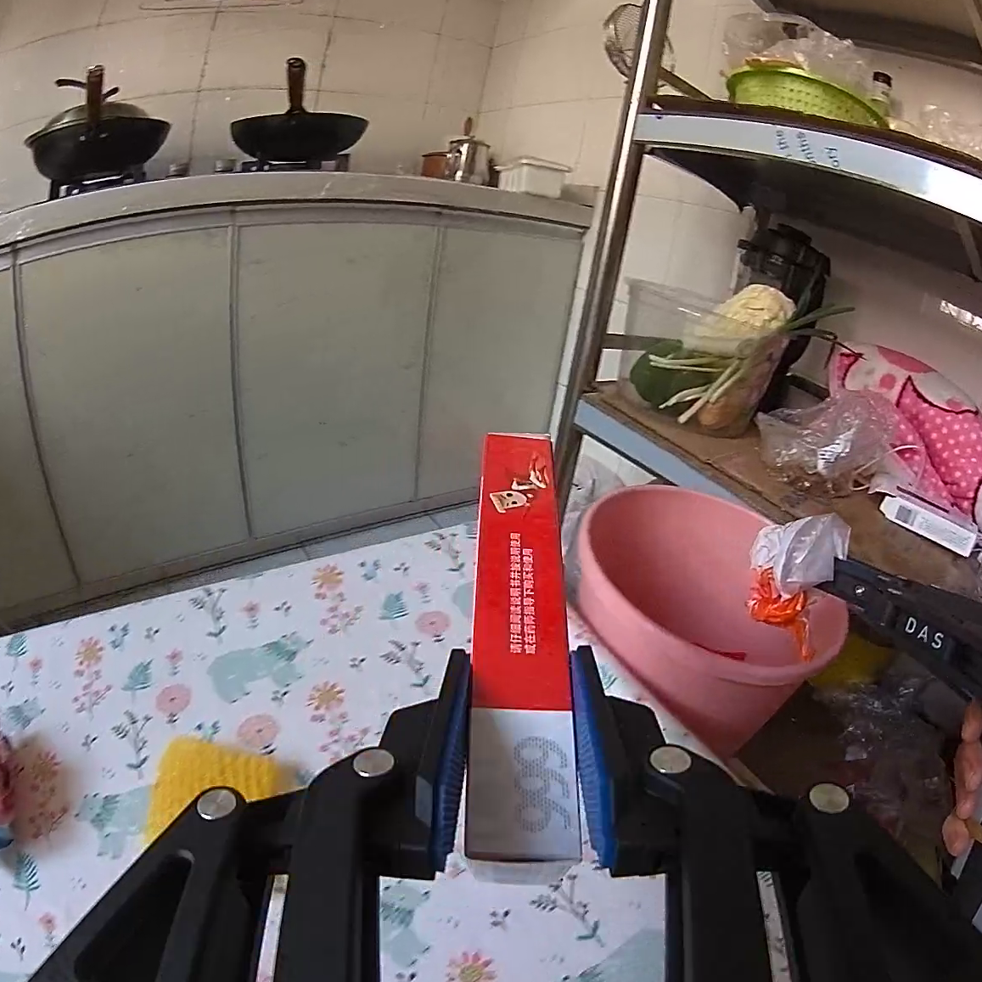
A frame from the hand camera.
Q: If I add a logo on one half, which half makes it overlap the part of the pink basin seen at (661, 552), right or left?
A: Right.
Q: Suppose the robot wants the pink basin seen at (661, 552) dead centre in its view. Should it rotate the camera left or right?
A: Right.
